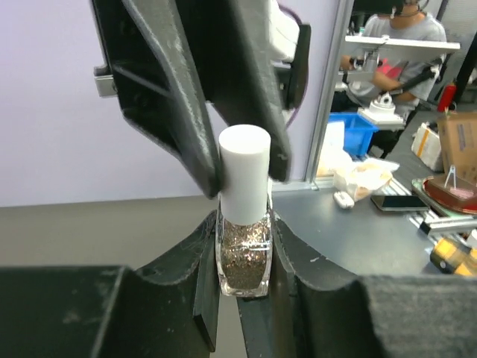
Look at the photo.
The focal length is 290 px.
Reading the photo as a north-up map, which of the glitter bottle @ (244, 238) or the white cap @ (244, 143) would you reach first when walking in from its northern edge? the white cap
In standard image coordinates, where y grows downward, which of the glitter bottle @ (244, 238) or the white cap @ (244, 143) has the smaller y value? the white cap
